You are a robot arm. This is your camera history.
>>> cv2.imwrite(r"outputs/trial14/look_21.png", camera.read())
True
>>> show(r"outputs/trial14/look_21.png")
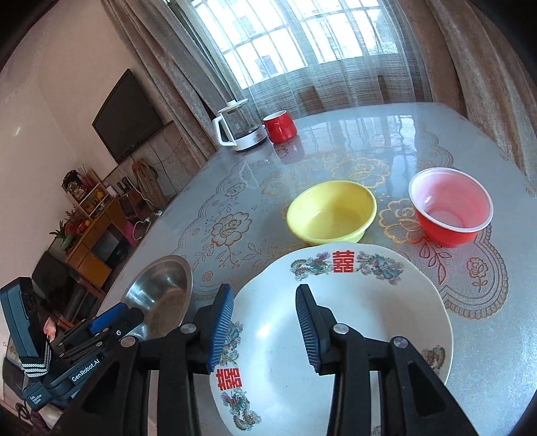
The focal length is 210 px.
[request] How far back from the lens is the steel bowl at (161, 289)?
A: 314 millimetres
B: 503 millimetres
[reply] A
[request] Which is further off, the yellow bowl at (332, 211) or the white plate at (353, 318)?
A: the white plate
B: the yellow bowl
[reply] B
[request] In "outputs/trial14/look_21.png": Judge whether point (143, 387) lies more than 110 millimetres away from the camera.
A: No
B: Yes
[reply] A
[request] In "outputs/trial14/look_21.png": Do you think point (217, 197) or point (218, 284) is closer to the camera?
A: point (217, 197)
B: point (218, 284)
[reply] B
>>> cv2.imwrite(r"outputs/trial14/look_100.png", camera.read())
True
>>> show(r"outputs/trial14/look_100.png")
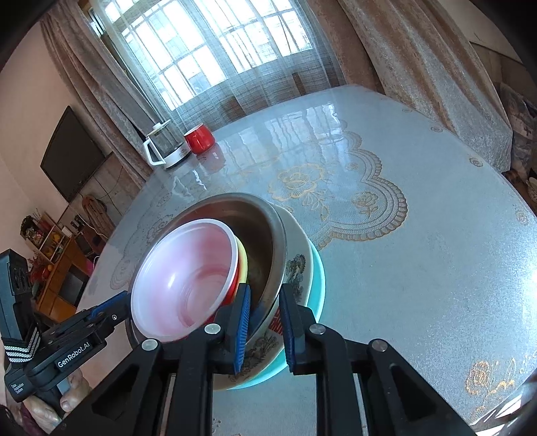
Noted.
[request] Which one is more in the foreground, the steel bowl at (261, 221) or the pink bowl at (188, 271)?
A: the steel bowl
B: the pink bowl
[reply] A
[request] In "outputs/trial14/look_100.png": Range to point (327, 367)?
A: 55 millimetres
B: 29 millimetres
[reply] A
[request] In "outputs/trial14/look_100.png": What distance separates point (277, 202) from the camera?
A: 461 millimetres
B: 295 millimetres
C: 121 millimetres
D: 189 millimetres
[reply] B
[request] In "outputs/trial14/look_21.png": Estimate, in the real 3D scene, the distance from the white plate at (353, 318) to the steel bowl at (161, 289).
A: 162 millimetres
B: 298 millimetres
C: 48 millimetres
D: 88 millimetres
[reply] B
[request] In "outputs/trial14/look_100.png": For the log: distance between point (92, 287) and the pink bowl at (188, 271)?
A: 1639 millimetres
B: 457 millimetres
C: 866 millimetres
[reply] B
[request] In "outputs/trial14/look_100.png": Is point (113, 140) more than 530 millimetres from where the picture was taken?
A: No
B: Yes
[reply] B
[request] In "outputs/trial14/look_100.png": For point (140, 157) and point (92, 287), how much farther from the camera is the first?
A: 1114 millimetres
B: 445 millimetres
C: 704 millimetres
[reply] C
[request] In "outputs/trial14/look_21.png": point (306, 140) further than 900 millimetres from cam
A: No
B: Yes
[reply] A
